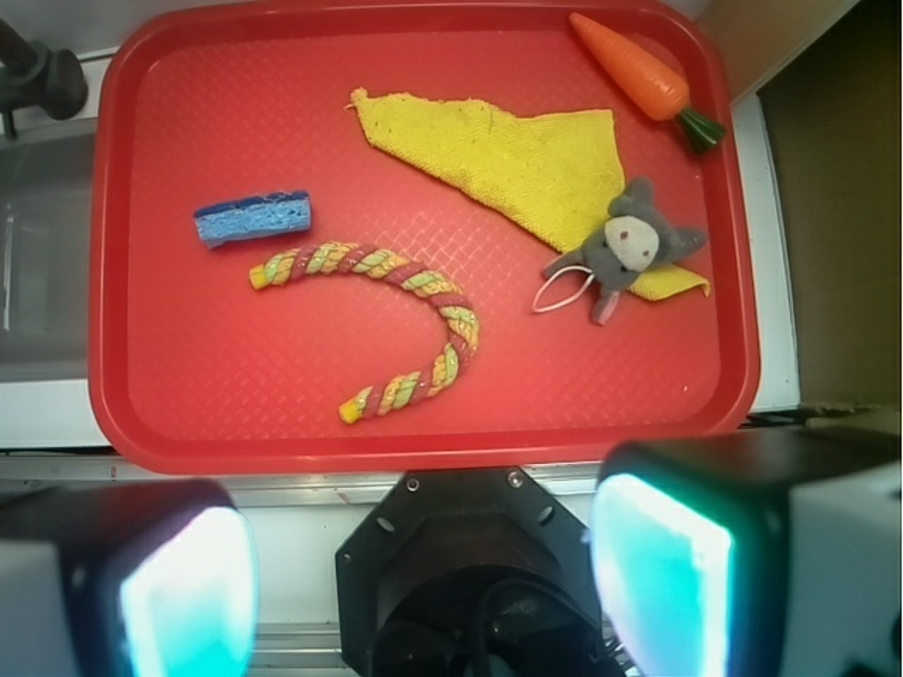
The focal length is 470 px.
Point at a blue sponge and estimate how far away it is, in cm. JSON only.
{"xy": [253, 217], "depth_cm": 26.4}
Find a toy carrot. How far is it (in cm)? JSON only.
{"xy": [644, 78], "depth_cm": 28.2}
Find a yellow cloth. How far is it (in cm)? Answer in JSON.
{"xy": [522, 164], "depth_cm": 28.4}
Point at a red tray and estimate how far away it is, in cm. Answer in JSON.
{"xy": [140, 282], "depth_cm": 28.3}
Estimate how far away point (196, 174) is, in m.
0.289
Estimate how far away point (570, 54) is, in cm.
30.2
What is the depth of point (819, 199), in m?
0.276
